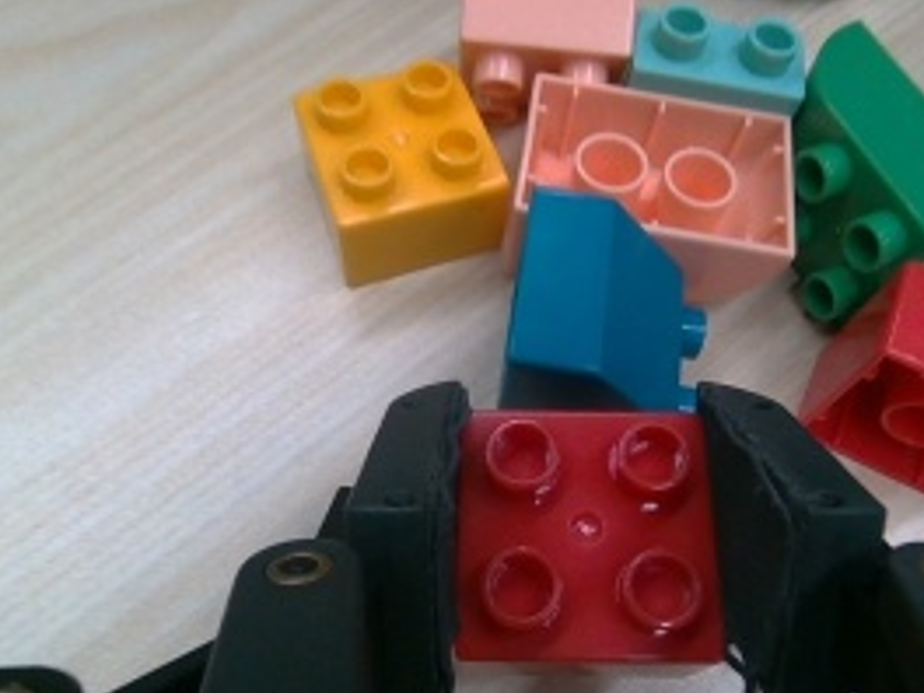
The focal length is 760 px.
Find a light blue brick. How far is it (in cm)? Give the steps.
Pixel: (719, 54)
Opposite edges: (638, 41), (804, 70)
Apparent size = sqrt((804 - 638)^2 + (70 - 41)^2) = 169 px
Real size ≈ 3.1 cm
Distance from the camera = focal length * real size / apparent size = 760 * 3.1 / 169 = 13.9 cm
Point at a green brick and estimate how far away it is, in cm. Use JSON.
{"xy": [890, 176], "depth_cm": 12.7}
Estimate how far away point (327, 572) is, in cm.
6.9
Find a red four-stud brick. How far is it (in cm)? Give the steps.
Pixel: (586, 544)
Opposite edges: (589, 411), (589, 663)
Apparent size = 663 - 411 = 252 px
Real size ≈ 2.8 cm
Distance from the camera = focal length * real size / apparent size = 760 * 2.8 / 252 = 8.4 cm
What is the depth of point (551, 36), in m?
0.137
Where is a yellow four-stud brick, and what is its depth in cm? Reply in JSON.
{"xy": [404, 162], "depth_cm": 13.4}
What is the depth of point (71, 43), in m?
0.164
